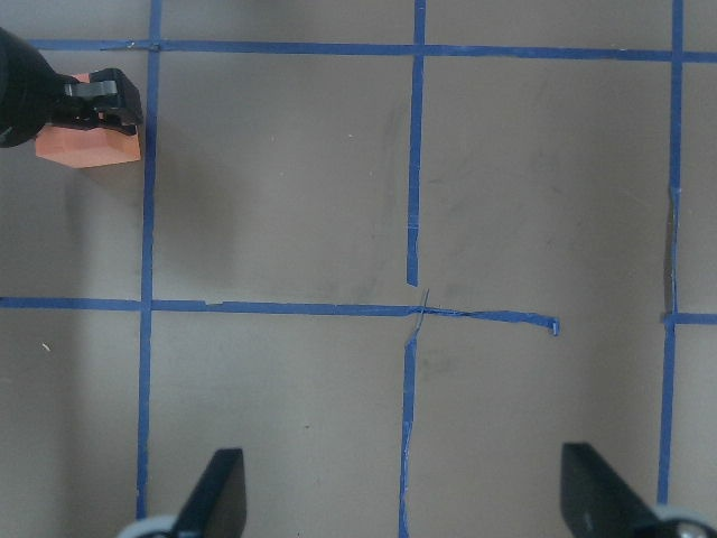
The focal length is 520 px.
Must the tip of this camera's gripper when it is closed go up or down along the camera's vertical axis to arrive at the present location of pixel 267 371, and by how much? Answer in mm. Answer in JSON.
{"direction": "down", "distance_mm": 35}

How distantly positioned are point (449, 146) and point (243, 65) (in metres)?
0.20

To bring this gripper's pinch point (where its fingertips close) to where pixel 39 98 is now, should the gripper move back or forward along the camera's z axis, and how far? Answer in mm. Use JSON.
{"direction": "forward", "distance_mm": 166}

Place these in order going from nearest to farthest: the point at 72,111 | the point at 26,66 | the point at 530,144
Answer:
the point at 26,66 < the point at 72,111 < the point at 530,144

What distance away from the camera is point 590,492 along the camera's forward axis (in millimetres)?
126

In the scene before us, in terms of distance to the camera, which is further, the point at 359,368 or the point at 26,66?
the point at 359,368

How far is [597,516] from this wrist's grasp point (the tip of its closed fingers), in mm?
58

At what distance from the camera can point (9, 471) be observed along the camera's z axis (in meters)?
0.48

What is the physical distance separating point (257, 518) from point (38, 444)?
0.704 feet

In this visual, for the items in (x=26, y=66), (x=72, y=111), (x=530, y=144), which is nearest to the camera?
(x=26, y=66)

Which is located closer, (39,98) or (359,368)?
(39,98)

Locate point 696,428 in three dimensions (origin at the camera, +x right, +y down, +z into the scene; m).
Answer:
(0.308, 0.145, 0.474)

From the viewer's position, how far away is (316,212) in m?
0.47

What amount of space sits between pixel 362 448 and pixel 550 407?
0.18 meters

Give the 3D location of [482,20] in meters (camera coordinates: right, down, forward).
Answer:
(0.111, -0.226, 0.469)

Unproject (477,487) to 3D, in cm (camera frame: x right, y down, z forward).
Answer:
(10.8, 19.9, 47.8)

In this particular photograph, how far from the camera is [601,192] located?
47.1 centimetres

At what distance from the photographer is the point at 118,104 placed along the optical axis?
14.61 inches

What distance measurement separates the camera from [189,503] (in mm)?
117

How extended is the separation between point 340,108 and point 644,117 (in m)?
0.28

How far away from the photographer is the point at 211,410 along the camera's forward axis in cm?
47.9

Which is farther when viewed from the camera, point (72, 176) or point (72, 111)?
point (72, 176)

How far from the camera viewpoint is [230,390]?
18.83 inches

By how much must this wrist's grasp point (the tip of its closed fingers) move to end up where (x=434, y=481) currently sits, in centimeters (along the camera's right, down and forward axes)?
(5.6, 13.6, 31.7)

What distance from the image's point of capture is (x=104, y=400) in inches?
18.88

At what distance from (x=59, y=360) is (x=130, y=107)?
248 mm

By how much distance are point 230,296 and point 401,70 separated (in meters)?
0.26
